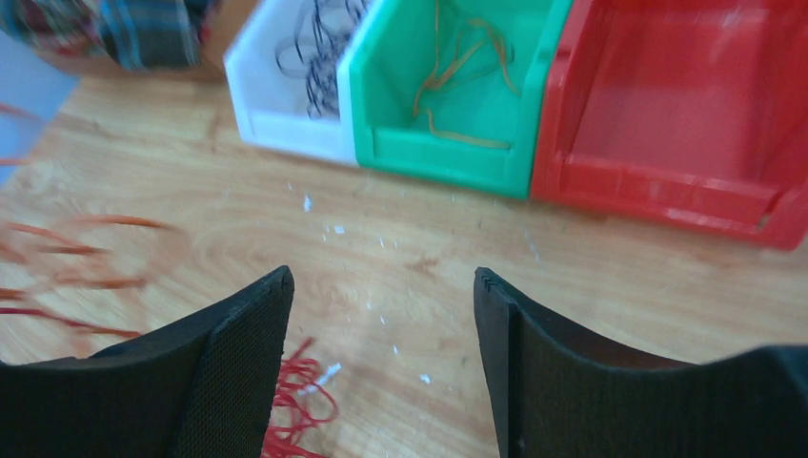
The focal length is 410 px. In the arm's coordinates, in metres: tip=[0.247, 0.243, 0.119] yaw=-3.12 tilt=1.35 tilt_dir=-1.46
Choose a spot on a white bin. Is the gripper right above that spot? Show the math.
White bin: at (278, 126)
Going straight down, the gripper lands at: (456, 340)
Gap right in the image ≈ -0.122 m
Gap up in the image ≈ 0.164 m
Image right, in the arm's axes = (cos(yaw), sin(yaw)) = (cos(-3.12), sin(-3.12)) = (-1.000, -0.022)
Image up, in the arm's axes = (-sin(yaw), cos(yaw)) = (0.022, -1.000)
Move = gap right × image right + gap up × image up = -0.122 × (-1.000, -0.022) + 0.164 × (0.022, -1.000) = (0.126, -0.161) m
Target = tip + move = (0.247, 0.243) + (0.126, -0.161) = (0.373, 0.082) m
Distance to move = √(0.126² + (-0.161)²) = 0.204 m
Lined up (within 0.02 m)? 0.204 ≥ 0.02, so no
